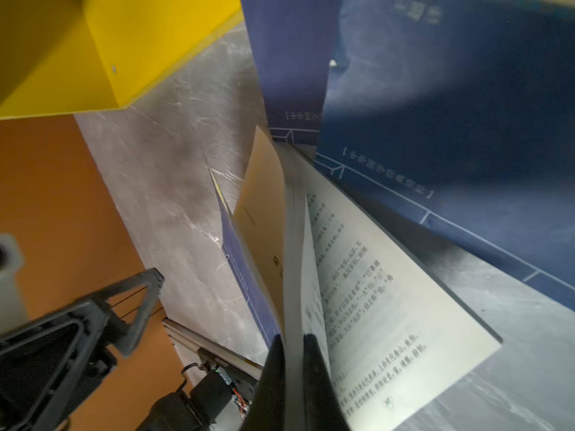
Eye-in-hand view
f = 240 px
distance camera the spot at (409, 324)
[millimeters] In this image, the depth of the spot at (409, 324) is roughly 123 mm.
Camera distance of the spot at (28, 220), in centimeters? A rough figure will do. The camera is separated from the spot at (28, 220) by 52 cm.
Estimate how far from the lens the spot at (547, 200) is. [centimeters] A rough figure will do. From the lens, the spot at (547, 200) is about 9 cm away.
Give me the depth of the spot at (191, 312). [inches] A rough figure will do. Seen from the camera, the spot at (191, 312) lies at a depth of 20 in.
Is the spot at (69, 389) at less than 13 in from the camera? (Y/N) Y
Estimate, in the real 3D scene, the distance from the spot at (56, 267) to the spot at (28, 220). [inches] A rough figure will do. The Euclidean distance from the spot at (56, 267) to the spot at (28, 220) measures 4 in.
